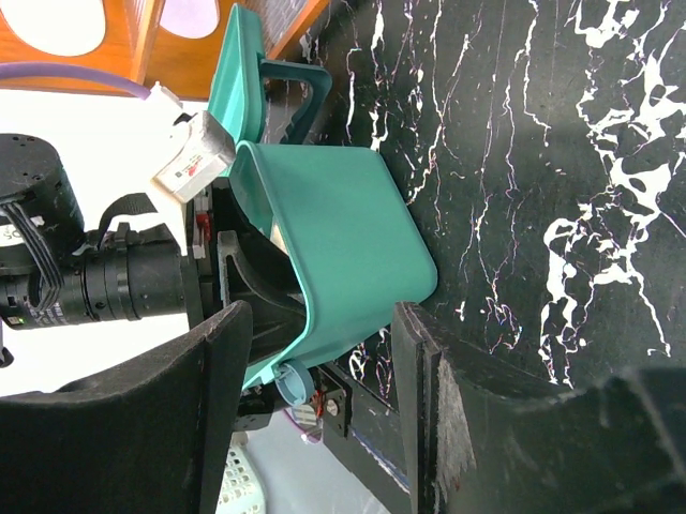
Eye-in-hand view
Question: Would the point at (437, 386) be farther from the viewpoint than the point at (465, 179)?
A) Yes
B) No
Answer: B)

Question: At what distance from the camera does the point at (512, 181) appear?
A) 271 mm
B) 473 mm
Answer: A)

Question: From the camera's point of view, which is nearer: the point at (129, 401) or the point at (43, 324)?
A) the point at (43, 324)
B) the point at (129, 401)
Answer: B)

Question: What is the depth value of the point at (340, 242)?
A) 298 mm
B) 193 mm
C) 125 mm
Answer: A)

Question: Please tell me the depth of the point at (17, 329) as seen from the camera.
A) 132 mm
B) 255 mm
Answer: B)

Question: What's the 3D distance the point at (512, 181) to the point at (129, 401)?
A) 527 mm
B) 262 mm
Answer: B)

